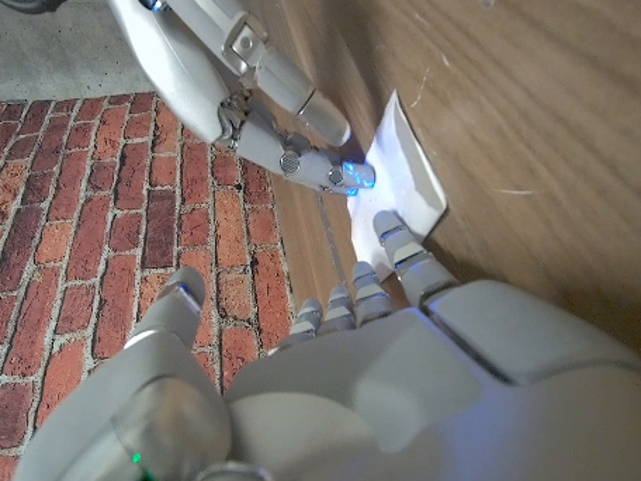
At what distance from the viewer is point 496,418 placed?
0.174 feet

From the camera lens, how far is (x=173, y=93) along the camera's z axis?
17.4cm

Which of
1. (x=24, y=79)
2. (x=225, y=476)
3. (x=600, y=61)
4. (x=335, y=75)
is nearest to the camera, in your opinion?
(x=225, y=476)

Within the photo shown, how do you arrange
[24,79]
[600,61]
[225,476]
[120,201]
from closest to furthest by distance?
[225,476] → [600,61] → [120,201] → [24,79]

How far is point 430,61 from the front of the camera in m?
0.156

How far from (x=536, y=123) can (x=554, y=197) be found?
2.3 centimetres

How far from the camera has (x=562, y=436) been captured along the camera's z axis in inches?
1.96

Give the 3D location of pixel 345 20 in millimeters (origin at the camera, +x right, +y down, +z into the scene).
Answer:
(16, -149, 242)

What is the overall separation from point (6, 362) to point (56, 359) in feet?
0.262

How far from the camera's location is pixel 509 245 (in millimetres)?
123

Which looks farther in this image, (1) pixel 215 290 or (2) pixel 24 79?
(2) pixel 24 79

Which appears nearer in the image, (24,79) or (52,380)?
(52,380)

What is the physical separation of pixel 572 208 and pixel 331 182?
5.17 inches

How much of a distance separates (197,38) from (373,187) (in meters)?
0.133

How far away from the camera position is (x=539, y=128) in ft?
0.362

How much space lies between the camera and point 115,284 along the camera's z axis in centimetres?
52.2

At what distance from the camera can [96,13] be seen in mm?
755

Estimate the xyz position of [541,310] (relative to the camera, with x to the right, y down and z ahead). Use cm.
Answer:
(4.4, 1.3, 7.1)

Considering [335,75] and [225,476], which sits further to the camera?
[335,75]

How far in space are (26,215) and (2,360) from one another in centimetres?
28.7

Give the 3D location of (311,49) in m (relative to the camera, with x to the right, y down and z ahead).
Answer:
(-0.012, -0.179, 0.330)

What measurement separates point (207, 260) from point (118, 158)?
0.354 metres

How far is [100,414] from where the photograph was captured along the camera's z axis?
1.86 inches
